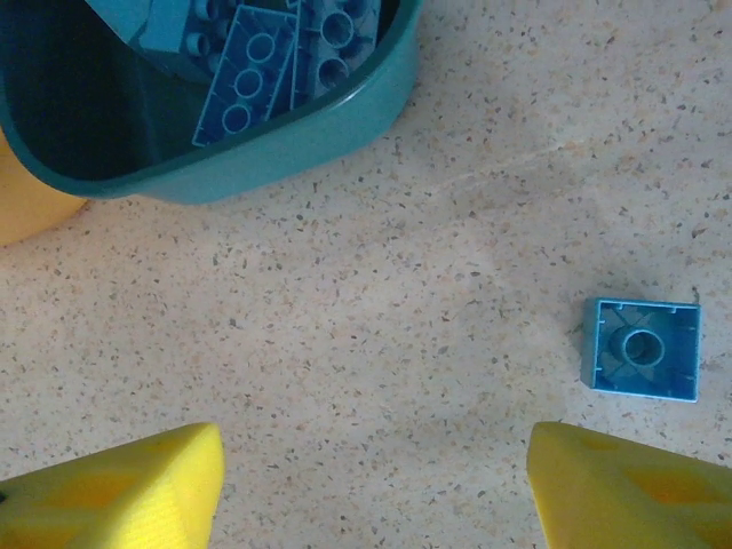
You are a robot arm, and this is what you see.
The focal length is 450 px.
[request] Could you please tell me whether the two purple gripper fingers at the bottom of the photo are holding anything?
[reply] The gripper fingers are actually yellow, and they aren't holding anything.
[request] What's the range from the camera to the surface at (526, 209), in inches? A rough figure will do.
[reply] The camera's distance to the surface at (526, 209) comes out to 7 inches.
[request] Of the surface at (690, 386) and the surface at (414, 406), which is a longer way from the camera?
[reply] Of the surface at (690, 386) and the surface at (414, 406), the one with the larger depth is the surface at (414, 406).
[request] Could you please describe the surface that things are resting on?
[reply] They are resting on a pale surface covered in small dark and brown speckles.
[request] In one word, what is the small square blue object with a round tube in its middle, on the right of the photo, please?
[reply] Brick
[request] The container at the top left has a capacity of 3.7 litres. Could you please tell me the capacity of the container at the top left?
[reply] 3.7 litres
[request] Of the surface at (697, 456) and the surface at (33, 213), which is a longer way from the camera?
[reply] Depth comparison of the surface at (697, 456) and the surface at (33, 213): the farther is the surface at (33, 213).
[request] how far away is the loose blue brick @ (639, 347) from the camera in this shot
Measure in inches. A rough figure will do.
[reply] The z-distance from the camera to the loose blue brick @ (639, 347) is 6 inches.
